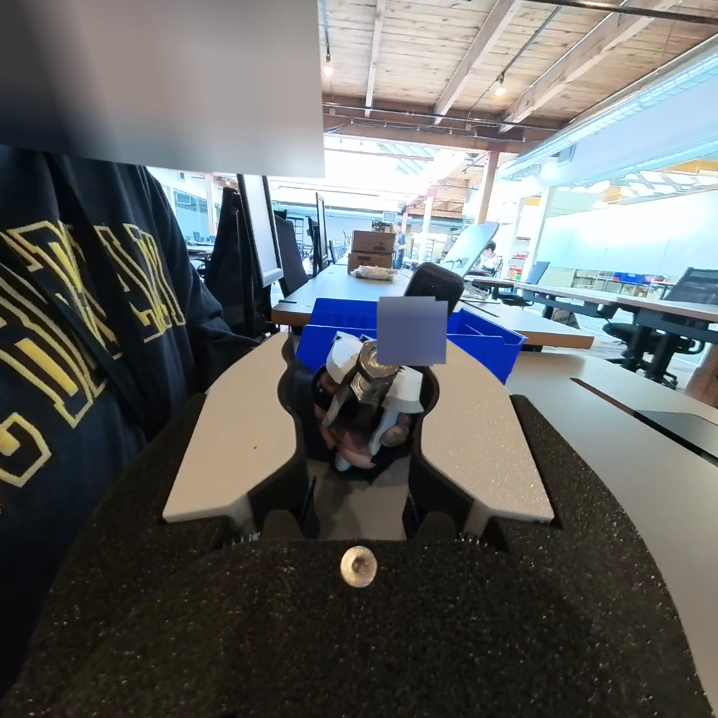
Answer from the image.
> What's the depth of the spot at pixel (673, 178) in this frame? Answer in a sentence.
The spot at pixel (673, 178) lies at roughly 392.5 cm from the camera.
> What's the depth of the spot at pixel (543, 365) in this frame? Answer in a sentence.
The spot at pixel (543, 365) lies at roughly 60.9 cm from the camera.
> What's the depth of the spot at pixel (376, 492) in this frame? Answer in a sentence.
The spot at pixel (376, 492) lies at roughly 25.4 cm from the camera.
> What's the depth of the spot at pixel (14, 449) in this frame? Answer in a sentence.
The spot at pixel (14, 449) lies at roughly 11.8 cm from the camera.
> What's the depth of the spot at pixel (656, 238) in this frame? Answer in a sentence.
The spot at pixel (656, 238) lies at roughly 393.6 cm from the camera.
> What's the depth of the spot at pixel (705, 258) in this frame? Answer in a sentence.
The spot at pixel (705, 258) lies at roughly 339.5 cm from the camera.
